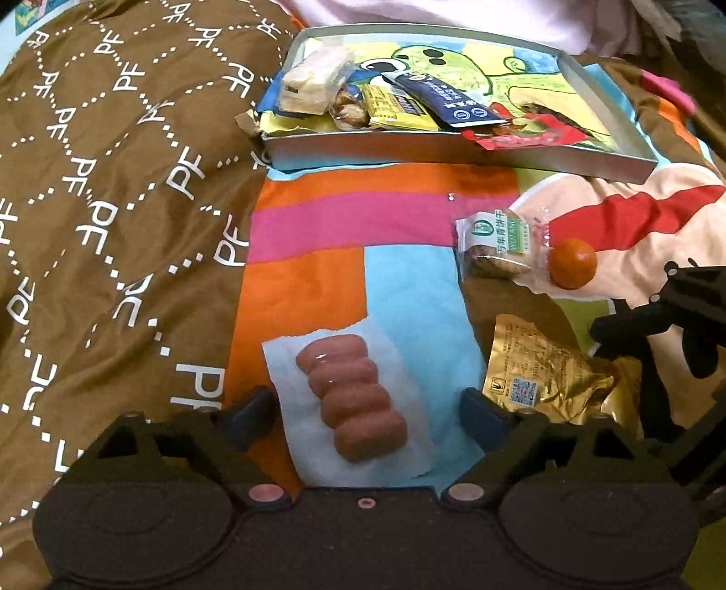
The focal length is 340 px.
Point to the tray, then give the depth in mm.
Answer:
(454, 153), 234 mm

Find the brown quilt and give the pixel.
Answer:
(112, 180)

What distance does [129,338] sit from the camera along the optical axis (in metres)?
0.131

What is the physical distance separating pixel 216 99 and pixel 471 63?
11.73 inches

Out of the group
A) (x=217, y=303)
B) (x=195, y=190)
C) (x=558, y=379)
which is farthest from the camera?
(x=195, y=190)

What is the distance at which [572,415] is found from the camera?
0.135 metres

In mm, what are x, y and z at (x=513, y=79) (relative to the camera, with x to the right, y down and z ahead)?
(175, -257, 315)

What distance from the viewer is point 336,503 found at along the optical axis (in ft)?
0.177

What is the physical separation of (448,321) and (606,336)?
0.103 metres

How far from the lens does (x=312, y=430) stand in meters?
0.132

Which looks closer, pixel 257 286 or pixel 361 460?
pixel 361 460

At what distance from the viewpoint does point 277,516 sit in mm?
50

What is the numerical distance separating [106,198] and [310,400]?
0.170 metres

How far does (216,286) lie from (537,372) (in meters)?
0.174

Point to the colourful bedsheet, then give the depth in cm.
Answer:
(318,217), 21.4 cm

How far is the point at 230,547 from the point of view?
1.56 inches

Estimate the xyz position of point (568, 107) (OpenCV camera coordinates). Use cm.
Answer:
(23.0, -21.6, 29.1)

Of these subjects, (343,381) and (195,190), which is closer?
(343,381)

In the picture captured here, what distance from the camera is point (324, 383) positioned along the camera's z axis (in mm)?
145

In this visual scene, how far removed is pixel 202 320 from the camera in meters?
0.160
